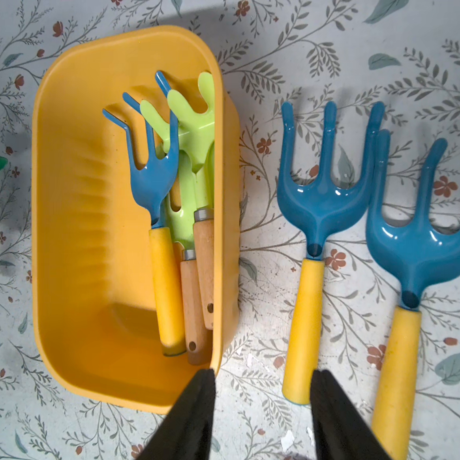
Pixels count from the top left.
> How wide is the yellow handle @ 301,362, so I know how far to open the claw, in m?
0.023 m
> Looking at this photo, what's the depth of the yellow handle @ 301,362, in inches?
8.0 in
